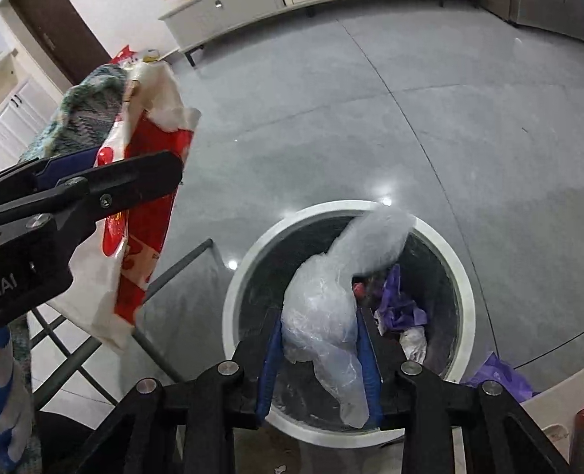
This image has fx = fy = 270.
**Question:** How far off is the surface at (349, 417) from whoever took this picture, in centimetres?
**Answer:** 9.9

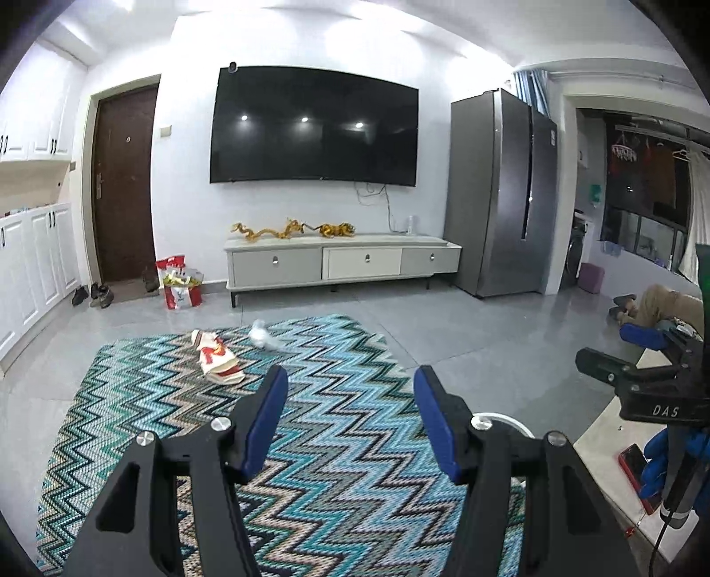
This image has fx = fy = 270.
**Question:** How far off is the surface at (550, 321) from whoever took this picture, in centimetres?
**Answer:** 172.3

